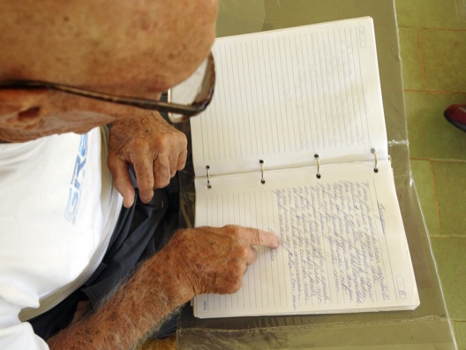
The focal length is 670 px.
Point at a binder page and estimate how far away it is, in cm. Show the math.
Position in the image: (315, 242)
Opposite edges: (197, 224), (407, 249)
Span in pixels = √((407 − 197)² + (249 − 224)²) = 211 px
True span ≈ 28.4 cm
Depth = focal length × true span ÷ span in pixels = 670 × 28.4 ÷ 211 = 90.2 cm
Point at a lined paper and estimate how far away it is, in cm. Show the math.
Position in the image: (292, 99)
Opposite edges: (193, 133), (377, 71)
Span in pixels = √((377 − 193)² + (133 − 71)²) = 194 px
True span ≈ 28.1 cm
Depth = focal length × true span ÷ span in pixels = 670 × 28.1 ÷ 194 = 97.0 cm
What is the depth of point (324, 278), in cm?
88.0
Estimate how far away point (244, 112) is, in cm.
99.1
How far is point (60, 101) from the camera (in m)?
0.655
